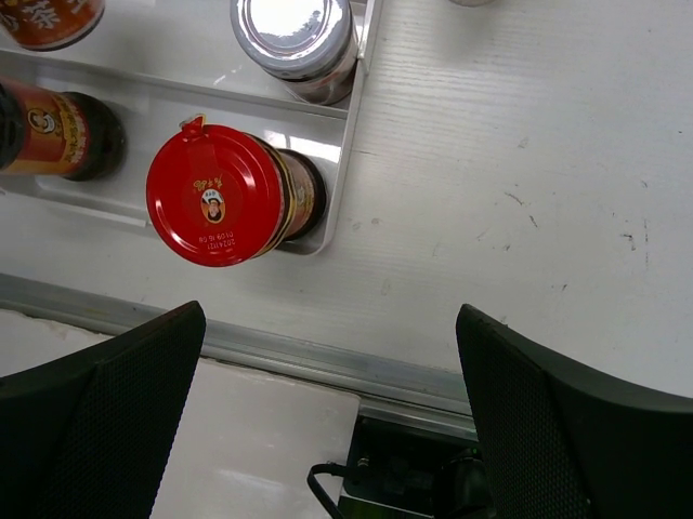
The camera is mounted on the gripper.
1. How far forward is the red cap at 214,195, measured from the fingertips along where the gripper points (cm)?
approx. 6.1 centimetres
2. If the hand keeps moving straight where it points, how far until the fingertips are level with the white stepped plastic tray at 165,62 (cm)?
approx. 24.0 centimetres
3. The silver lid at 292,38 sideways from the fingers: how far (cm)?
2.2 centimetres left
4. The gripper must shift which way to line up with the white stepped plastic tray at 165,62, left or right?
left
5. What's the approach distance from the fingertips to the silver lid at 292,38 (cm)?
approx. 14.3 centimetres
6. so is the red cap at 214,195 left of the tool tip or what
yes
